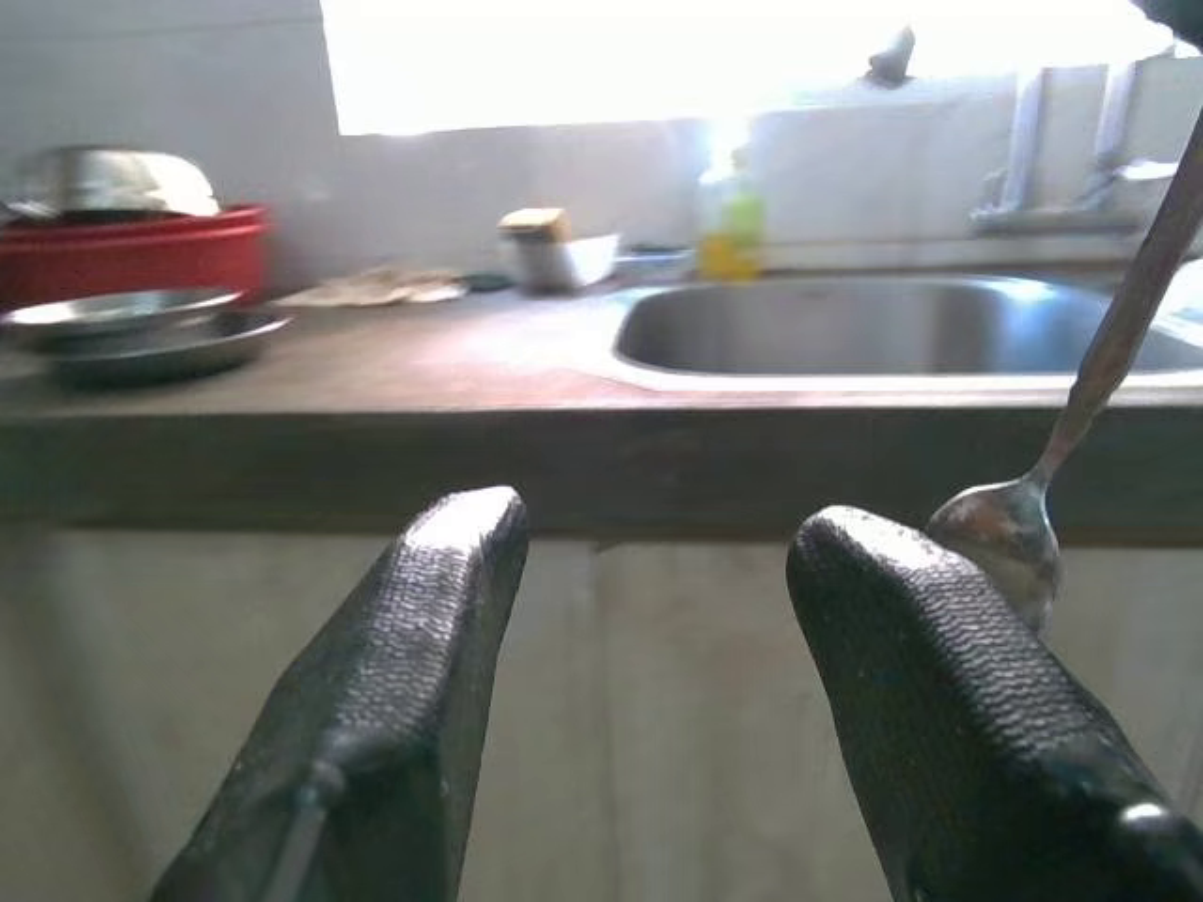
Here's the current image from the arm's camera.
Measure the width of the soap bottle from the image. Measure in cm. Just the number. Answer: 7.3
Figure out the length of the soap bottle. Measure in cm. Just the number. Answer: 14.5
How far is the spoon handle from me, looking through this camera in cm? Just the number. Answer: 13.4
